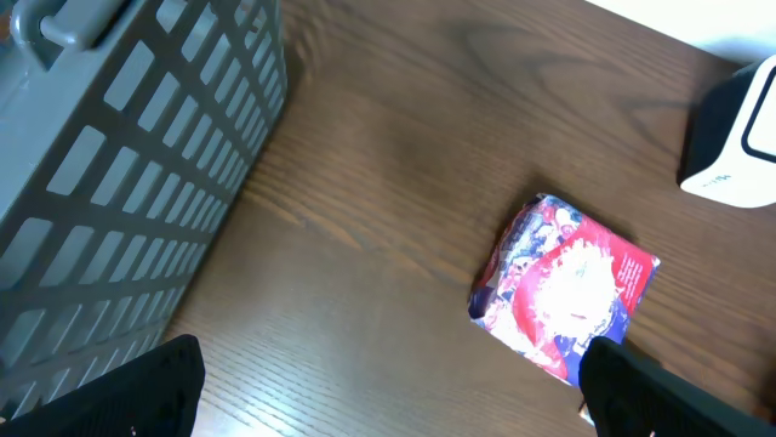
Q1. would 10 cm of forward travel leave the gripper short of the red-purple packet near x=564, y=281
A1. Yes.

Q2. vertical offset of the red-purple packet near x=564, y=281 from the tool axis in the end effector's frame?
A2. Shift 4.5 in down.

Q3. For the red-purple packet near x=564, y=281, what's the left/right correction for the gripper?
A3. 5.6 in to the right or so.

